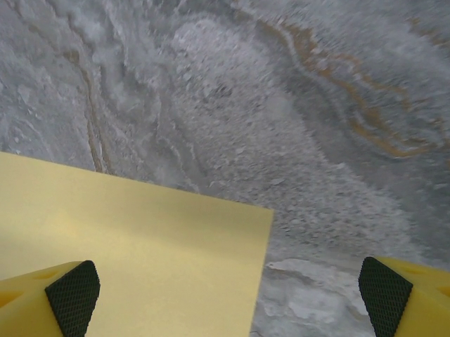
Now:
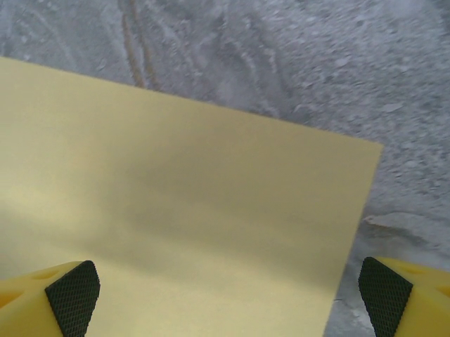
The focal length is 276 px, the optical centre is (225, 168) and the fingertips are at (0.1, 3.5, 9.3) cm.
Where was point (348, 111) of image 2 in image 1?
[247, 184]
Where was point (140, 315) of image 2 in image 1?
out of view
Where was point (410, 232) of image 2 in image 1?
[301, 274]
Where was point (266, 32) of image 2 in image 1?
[187, 131]
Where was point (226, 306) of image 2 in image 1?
out of view
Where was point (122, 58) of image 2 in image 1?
[87, 151]
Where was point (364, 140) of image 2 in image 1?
[260, 205]
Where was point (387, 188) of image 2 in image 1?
[280, 240]
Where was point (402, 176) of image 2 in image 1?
[290, 231]
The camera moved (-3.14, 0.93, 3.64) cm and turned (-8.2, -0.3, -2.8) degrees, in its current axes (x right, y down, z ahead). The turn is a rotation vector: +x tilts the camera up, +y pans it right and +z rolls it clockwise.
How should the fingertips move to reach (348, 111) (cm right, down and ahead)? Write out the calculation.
In image 1: (247, 184)
Lens distortion: small
Without the rotation = (247, 184) rotated by (8.2, 0.3, 2.8) degrees = (249, 146)
Disparity in x = 249 - 348 = -99 px
Pixels from centre = 249 - 225 = 24 px
Depth = (focal length * move right - pixels from centre * move ahead) / disparity = (276 * (-3.14) - 24 * 3.64) / (-99) = (-866.64 - 87.36) / (-99) = -954 / (-99) = 9.6 cm
Right of the camera = (x - centre x) * depth / focal length = (348 - 225) * 9.6 / 276 = 4.3 cm
Down from the camera = (y - centre y) * depth / focal length = (111 - 168) * 9.6 / 276 = -2.0 cm
Offset = (right, down, depth) - fingertips = (4.3, -2.0, 9.6) - (0.1, 3.5, 9.3) = (4.2, -5.5, 0.3) cm
Would the fingertips close on that exact spot? no
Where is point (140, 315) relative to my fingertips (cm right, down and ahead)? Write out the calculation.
In image 1: out of view, so can't triangulate
Depth ~ 11.4 cm
Right of the camera ~ -3.6 cm
Down from the camera ~ 6.2 cm
Offset = (right, down, depth) - fingertips = (-3.6, 6.2, 11.4) - (0.1, 3.5, 9.3) = (-3.7, 2.7, 2.1) cm
Would the fingertips close on that exact spot? no
